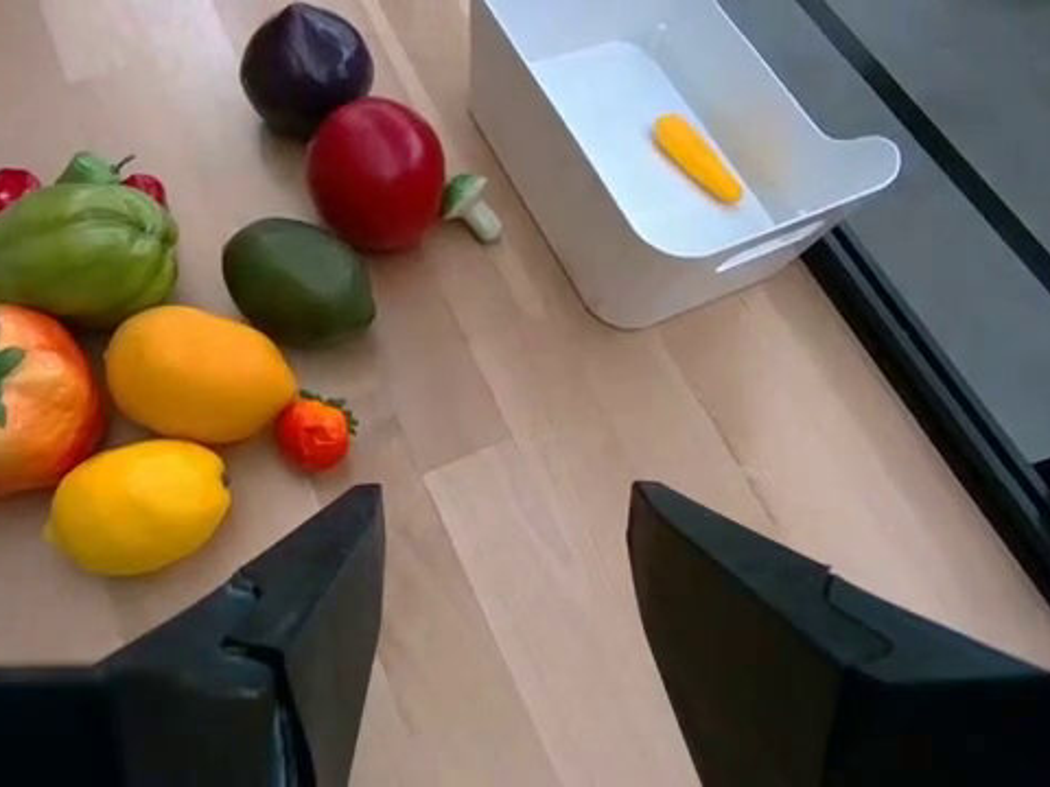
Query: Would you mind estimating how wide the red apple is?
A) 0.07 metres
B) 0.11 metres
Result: A
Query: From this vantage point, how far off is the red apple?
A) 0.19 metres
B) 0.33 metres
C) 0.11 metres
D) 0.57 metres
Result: B
